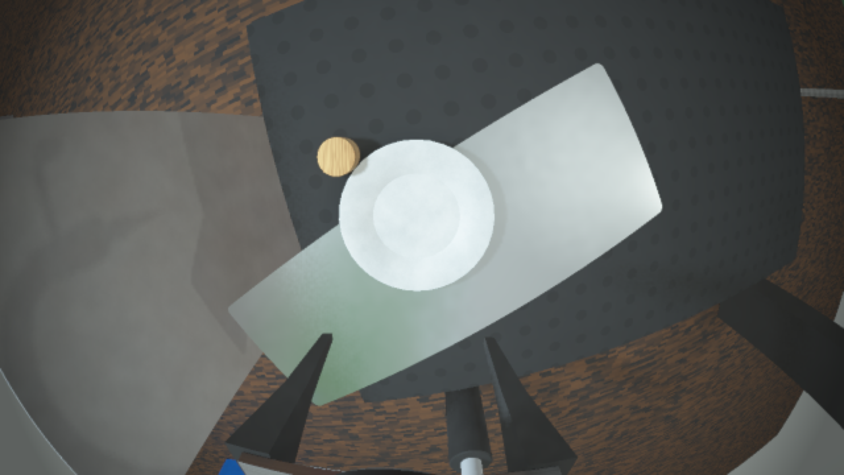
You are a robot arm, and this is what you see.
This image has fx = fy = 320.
(1) On which side, left or right, of the fingers is the surface at (x=602, y=185)?
Solution: right
(2) What is the projected distance from the fingertips to the plate at (x=417, y=215) along the approach direction (cm)? Round it. Number only.
Solution: 24
(3) What is the lateral distance, with direction, from the gripper tips to the cylinder at (x=338, y=156) (cm)? Round it. Number only. Use signs: + is right.
Solution: -9
(4) Up or down from the gripper's aim in the wrist cam: how far to the cylinder at (x=338, y=156) (cm)? Round it. Number only. Count down as positive.
Solution: -10
(5) Estimate the sideways and vertical offset of the plate at (x=417, y=215) from the gripper's line of sight. Use cm. Round it. Number only. Use signs: + is right and down.
Solution: 0, -2
